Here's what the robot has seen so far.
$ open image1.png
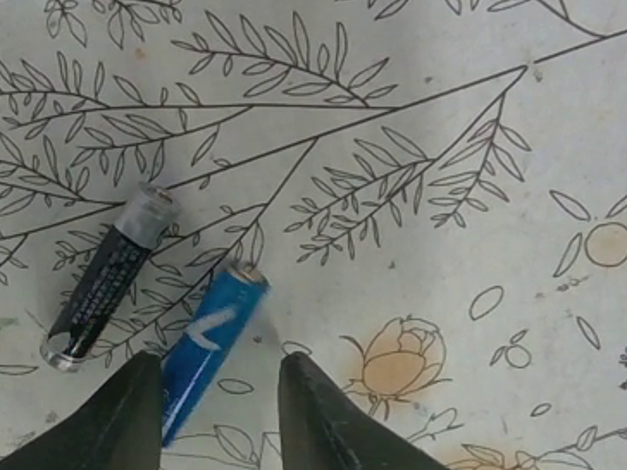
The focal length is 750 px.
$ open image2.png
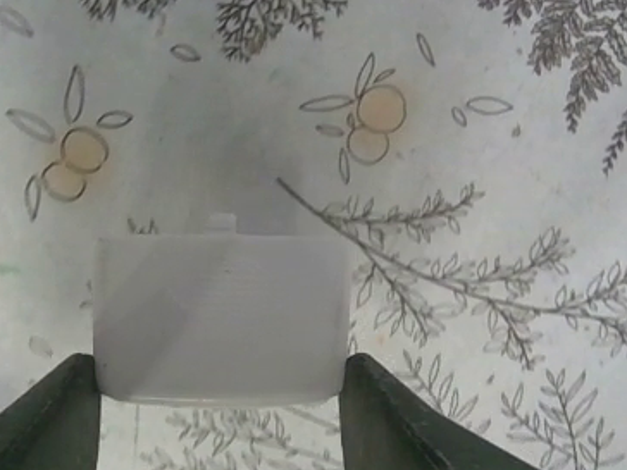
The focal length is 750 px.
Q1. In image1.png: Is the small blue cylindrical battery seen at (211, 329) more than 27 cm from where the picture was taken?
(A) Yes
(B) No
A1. B

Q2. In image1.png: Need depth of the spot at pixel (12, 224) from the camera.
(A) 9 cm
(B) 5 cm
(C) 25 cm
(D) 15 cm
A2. D

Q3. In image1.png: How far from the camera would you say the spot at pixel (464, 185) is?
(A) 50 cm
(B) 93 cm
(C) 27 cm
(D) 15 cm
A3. D

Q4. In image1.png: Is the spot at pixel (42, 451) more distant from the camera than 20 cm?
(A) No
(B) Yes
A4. A

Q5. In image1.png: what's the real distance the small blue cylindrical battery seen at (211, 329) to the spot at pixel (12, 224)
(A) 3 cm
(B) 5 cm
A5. B

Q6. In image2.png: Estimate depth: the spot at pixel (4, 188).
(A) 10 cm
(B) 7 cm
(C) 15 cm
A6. C

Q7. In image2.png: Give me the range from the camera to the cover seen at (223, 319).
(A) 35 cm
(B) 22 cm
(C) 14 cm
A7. C

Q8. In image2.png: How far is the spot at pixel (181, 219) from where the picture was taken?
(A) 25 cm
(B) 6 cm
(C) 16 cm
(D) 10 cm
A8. C

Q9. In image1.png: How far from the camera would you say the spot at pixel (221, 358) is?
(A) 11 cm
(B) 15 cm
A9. B

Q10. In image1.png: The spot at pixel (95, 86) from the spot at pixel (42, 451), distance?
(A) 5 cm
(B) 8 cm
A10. B

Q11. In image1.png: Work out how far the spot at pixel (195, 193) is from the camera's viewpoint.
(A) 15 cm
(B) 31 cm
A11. A

